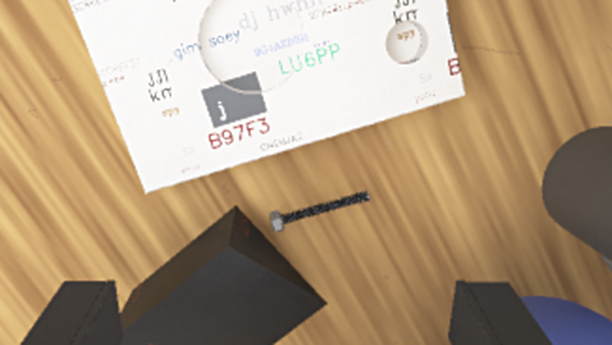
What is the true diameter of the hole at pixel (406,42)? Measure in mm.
~12 mm.
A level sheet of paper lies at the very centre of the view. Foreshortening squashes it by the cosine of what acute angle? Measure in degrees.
~17 deg.
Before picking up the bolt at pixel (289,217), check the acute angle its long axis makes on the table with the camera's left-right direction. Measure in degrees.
~15 deg.
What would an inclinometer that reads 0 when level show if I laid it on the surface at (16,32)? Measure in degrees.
~0 deg.
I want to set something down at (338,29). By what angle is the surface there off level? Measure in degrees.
~0 deg.
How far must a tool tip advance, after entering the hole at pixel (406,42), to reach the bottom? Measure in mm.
~7 mm.
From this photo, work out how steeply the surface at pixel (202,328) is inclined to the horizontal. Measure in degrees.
~34 deg.
